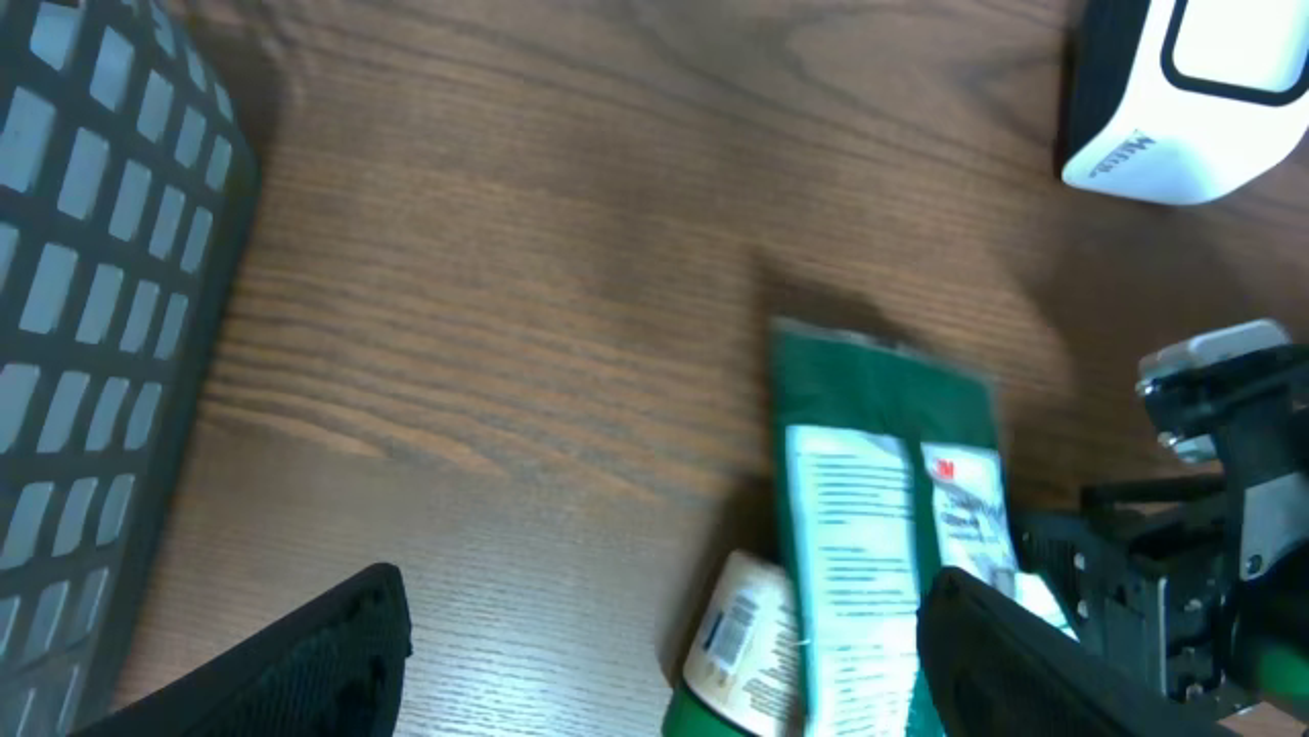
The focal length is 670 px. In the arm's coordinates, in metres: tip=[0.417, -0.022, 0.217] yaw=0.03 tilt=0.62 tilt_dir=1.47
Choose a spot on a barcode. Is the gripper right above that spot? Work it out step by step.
Barcode: pixel (739, 621)
Where the gripper would land: (612, 514)
Offset right in the image ≈ 0.050 m
Offset up in the image ≈ -0.038 m
Image right, in the arm's axes = (cos(yaw), sin(yaw)) = (cos(0.03), sin(0.03)) = (1.000, 0.030)
Image up, in the arm's axes = (-sin(yaw), cos(yaw)) = (-0.030, 1.000)
Move = offset right × image right + offset up × image up = 0.050 × (1.000, 0.030) + (-0.038) × (-0.030, 1.000) = (0.051, -0.036) m
Goal = tip + move = (0.417, -0.022) + (0.051, -0.036) = (0.468, -0.058) m
Distance to move = √(0.051² + (-0.036)²) = 0.062 m
Lined up (within 0.02 m)? 0.062 ≥ 0.02, so no
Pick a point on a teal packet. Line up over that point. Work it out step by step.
Teal packet: pixel (884, 416)
Where the gripper would land: (612, 514)
Offset right in the image ≈ 0.099 m
Offset up in the image ≈ 0.042 m
Image right, in the arm's axes = (cos(yaw), sin(yaw)) = (cos(0.03), sin(0.03)) = (1.000, 0.030)
Image up, in the arm's axes = (-sin(yaw), cos(yaw)) = (-0.030, 1.000)
Move = offset right × image right + offset up × image up = 0.099 × (1.000, 0.030) + 0.042 × (-0.030, 1.000) = (0.098, 0.045) m
Goal = tip + move = (0.417, -0.022) + (0.098, 0.045) = (0.515, 0.023) m
Distance to move = √(0.098² + 0.045²) = 0.108 m
Already lined up (within 0.02 m)? 0.108 ≥ 0.02, so no
